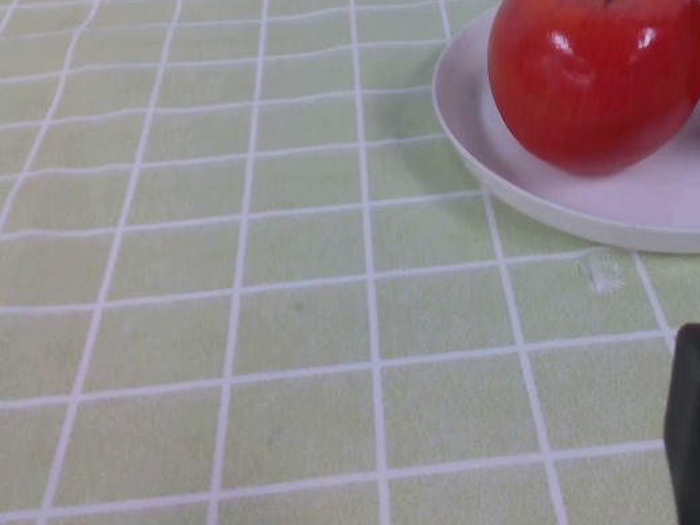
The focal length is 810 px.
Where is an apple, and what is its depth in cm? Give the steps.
Location: (599, 61)
Edge pixels: (501, 4), (690, 112)
Apparent span = √((690 - 501)² + (112 - 4)²) = 218 px
True span ≈ 7.9 cm
Depth = focal length · true span / apparent span = 810 · 7.9 / 218 = 29.4 cm
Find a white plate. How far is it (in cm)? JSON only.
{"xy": [673, 214], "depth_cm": 30.3}
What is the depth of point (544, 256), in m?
0.292
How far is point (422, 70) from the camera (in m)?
0.390
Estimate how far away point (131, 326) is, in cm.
28.1
